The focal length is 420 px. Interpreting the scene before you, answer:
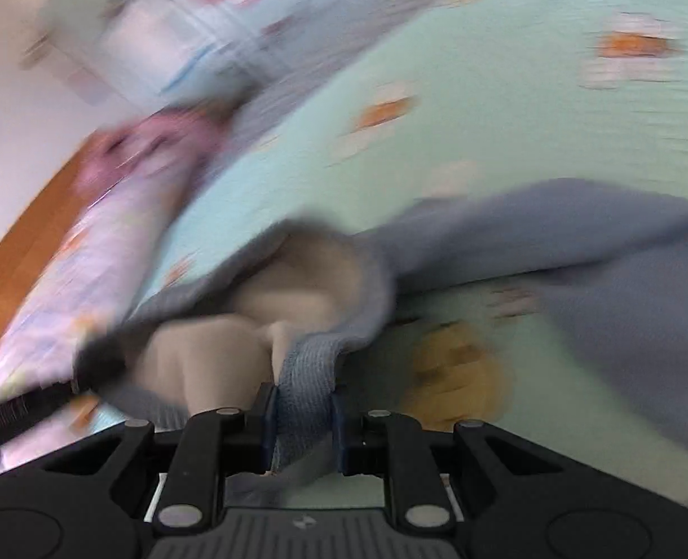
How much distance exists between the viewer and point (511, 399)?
0.214 metres

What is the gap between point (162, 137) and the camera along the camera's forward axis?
1309 mm

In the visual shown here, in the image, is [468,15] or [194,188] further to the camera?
[194,188]

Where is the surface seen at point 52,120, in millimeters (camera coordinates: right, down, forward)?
(-1504, -863, 1698)

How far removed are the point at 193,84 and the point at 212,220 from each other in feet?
6.302

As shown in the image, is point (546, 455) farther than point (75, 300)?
No

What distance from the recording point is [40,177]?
1542 millimetres

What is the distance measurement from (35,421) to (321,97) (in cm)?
84.9

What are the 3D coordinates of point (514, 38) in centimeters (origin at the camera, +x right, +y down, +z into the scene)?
(22.6, -31.2, 44.8)

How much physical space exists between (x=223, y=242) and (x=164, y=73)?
215.6 centimetres

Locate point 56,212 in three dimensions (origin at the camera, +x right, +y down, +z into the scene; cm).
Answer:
(-112.3, -27.7, 135.8)

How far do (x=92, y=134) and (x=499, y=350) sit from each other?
6.868 feet

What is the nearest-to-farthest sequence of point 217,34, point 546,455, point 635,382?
point 546,455, point 635,382, point 217,34

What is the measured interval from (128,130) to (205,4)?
129.0 cm

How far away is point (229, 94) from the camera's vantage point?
2413mm

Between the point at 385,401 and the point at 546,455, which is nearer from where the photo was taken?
the point at 546,455

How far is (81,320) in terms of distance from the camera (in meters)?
0.843

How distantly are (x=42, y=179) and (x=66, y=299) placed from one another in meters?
1.126

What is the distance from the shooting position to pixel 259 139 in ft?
3.455

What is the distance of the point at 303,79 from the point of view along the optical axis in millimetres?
1149

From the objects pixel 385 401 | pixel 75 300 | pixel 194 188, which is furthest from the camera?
pixel 194 188

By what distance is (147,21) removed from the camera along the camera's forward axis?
1995 millimetres

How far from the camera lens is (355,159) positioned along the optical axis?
1.831 feet
